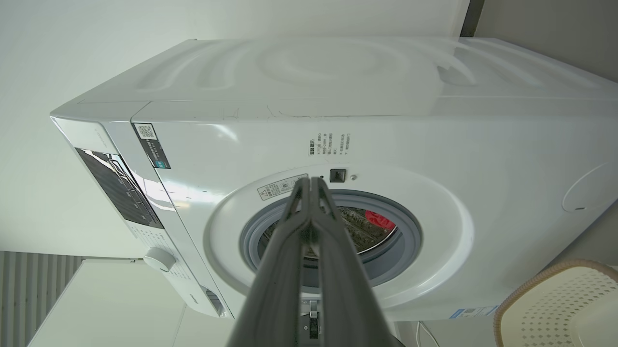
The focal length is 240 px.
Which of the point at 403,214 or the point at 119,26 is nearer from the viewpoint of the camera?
the point at 403,214

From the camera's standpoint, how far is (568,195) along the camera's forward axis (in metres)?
0.349

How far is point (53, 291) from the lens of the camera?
1254 mm

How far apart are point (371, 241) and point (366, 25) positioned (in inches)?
25.65

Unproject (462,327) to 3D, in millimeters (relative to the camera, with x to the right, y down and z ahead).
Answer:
(545, 553, 815)

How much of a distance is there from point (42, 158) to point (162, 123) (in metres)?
1.174

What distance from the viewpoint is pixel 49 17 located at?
662 mm

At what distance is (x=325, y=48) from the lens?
56.0 cm

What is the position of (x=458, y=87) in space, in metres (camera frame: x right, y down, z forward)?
(0.217, -0.121, 0.340)

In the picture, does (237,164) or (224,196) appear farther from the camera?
(224,196)

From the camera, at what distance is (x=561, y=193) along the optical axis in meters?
0.345

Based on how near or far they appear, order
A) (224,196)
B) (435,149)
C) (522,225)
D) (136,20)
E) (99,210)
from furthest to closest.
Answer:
(99,210) > (136,20) > (522,225) > (224,196) > (435,149)

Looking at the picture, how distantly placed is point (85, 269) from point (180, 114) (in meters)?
1.635

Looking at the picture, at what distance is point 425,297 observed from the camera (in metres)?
0.551

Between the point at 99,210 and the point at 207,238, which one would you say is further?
the point at 99,210

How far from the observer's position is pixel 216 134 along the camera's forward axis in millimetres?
281

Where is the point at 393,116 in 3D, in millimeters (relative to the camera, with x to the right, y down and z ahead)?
(97, -62, 269)

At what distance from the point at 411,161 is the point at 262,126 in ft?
0.623

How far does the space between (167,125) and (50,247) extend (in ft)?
5.831

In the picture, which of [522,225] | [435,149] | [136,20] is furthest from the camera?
[136,20]

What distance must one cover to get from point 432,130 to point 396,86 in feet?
0.319

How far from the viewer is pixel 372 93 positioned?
1.051 feet

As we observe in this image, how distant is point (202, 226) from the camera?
0.391 meters
